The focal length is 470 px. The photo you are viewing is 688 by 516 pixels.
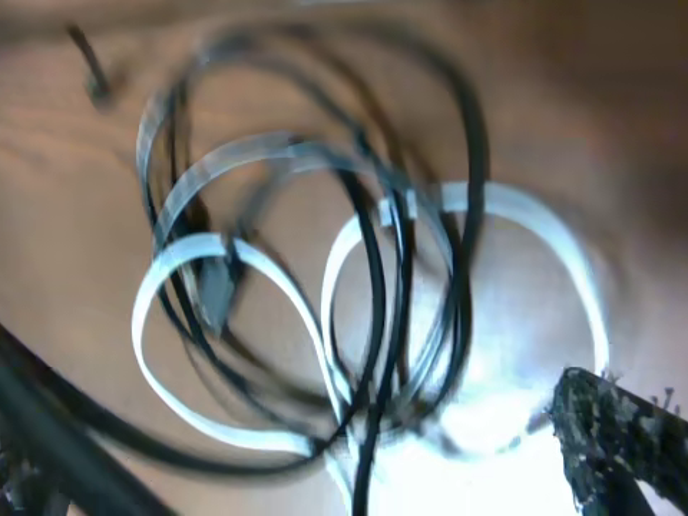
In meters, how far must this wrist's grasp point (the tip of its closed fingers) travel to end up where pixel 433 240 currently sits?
0.079

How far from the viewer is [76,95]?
223 millimetres

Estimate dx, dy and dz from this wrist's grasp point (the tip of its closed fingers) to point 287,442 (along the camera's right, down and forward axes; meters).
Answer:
(-0.016, 0.044, 0.102)

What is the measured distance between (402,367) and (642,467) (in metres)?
0.095

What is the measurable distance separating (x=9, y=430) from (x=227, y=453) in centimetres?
16.0

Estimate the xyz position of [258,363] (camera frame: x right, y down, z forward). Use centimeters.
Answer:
(-3.7, 4.5, 19.6)

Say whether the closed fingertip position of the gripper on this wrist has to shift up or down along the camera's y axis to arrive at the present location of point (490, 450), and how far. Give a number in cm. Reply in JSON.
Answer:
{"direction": "down", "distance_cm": 2.8}

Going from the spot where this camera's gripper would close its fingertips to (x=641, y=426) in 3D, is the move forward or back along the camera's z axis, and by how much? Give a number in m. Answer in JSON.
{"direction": "back", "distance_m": 0.020}

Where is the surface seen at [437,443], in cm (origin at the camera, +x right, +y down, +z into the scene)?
(3.2, 6.4, 16.4)

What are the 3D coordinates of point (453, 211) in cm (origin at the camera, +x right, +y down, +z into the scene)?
(3.4, -1.4, 14.8)

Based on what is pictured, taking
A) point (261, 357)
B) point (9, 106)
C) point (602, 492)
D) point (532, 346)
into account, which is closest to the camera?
point (602, 492)

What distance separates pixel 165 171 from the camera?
0.203 m

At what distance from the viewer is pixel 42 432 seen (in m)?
0.078

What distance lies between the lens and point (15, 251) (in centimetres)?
27.8

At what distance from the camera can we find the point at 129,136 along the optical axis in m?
0.210

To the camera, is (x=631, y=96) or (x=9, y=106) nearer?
(x=631, y=96)

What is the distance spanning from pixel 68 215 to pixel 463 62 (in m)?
0.217

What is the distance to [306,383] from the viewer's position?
18.6cm

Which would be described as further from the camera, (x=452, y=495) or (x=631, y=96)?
(x=452, y=495)

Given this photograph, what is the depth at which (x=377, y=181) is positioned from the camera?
0.516 ft

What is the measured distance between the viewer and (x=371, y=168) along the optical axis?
157 millimetres

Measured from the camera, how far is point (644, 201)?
125mm

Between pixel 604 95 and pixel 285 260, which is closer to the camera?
pixel 604 95

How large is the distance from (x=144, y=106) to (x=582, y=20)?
17.1cm

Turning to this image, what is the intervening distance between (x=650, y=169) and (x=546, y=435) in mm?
81

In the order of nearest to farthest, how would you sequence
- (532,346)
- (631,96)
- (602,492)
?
(602,492) < (631,96) < (532,346)

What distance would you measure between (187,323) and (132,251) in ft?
0.154
